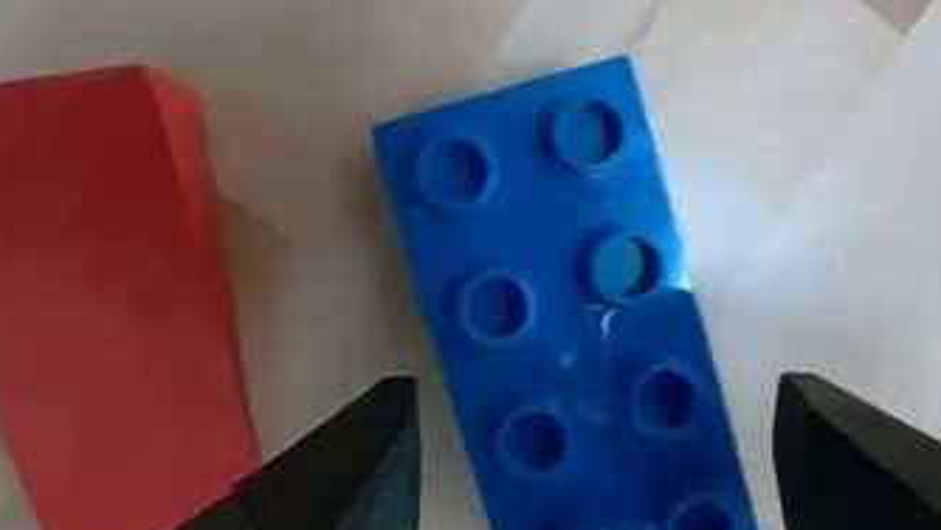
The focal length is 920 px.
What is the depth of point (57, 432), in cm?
10.8
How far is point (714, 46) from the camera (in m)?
0.128
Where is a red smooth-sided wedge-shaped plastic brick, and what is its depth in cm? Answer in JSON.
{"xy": [77, 303], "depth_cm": 10.4}
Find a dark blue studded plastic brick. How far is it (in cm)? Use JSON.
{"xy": [567, 342], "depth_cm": 10.7}
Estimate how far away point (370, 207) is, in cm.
12.4
